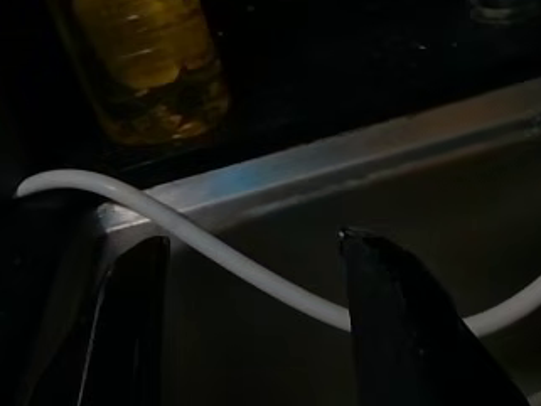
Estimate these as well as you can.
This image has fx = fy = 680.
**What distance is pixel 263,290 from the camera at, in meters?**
Approximately 0.345 m.

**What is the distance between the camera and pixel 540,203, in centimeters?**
Around 36.5 cm.

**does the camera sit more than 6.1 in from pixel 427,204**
yes

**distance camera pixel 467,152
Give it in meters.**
Roughly 0.355 m from the viewpoint.

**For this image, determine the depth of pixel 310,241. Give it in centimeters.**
Looks like 36.5 cm.

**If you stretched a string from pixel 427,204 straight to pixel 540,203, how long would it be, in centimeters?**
That's roughly 5.7 cm.

